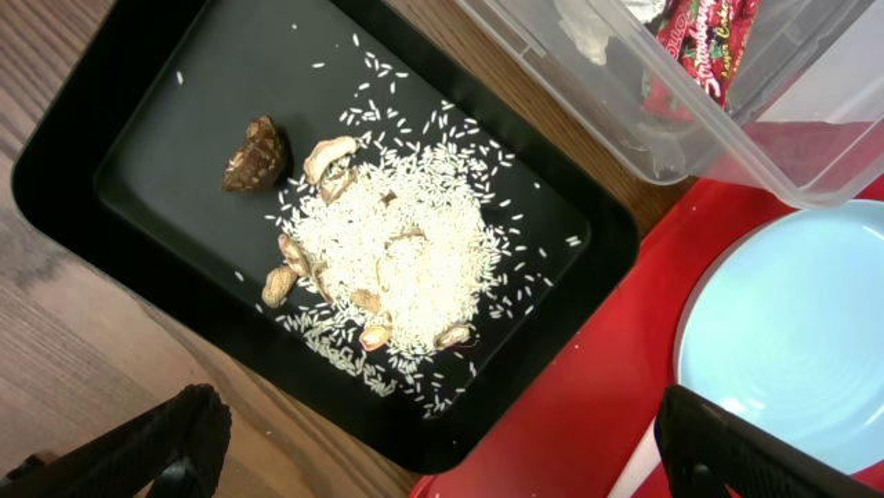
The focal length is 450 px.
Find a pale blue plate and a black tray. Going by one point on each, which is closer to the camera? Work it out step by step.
Pale blue plate: pixel (781, 347), depth ≈ 28.9 cm
Black tray: pixel (136, 137), depth ≈ 24.5 cm
Comparison: 24.5 < 28.9
Answer: black tray
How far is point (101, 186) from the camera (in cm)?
25.0
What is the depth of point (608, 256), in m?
0.25
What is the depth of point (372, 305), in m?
0.26
